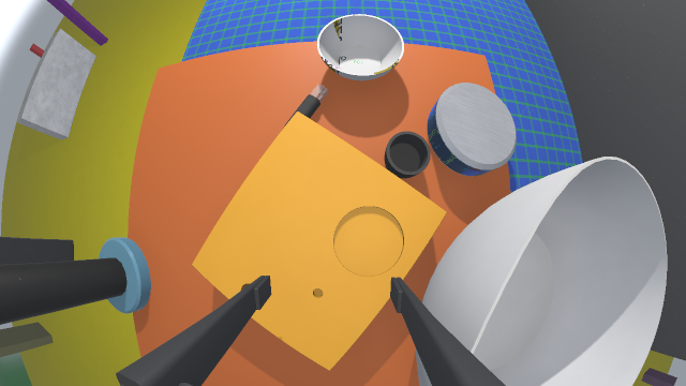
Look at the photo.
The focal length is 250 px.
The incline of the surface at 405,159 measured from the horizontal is 0°.
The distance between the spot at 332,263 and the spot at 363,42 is 22 centimeters.
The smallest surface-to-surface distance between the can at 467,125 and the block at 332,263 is 5 centimeters.
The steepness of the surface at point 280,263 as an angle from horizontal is 0°.
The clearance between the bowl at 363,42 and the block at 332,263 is 5 centimeters.
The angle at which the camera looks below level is 82°.
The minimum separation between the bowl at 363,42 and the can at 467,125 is 5 centimeters.
